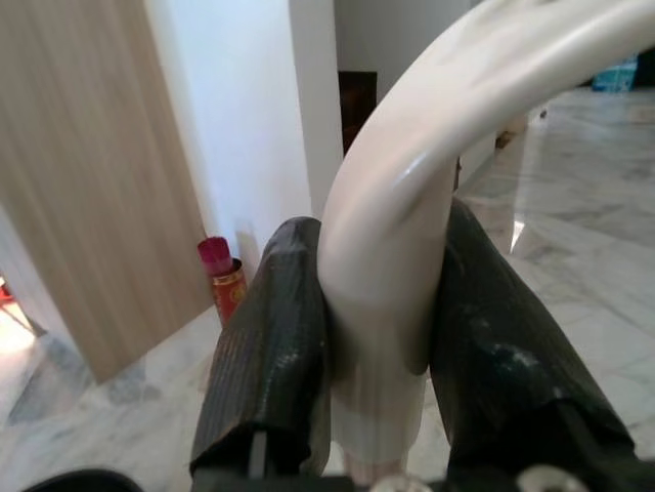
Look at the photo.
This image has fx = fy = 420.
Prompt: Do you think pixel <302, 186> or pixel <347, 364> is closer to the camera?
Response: Should be pixel <347, 364>.

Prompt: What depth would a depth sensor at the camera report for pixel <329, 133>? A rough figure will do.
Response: That's 901 millimeters.

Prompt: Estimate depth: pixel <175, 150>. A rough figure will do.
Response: Looks like 1089 millimeters.

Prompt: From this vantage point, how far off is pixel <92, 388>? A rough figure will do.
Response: Depth: 1063 millimeters.

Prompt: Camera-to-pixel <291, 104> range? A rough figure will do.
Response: Depth: 836 millimeters.

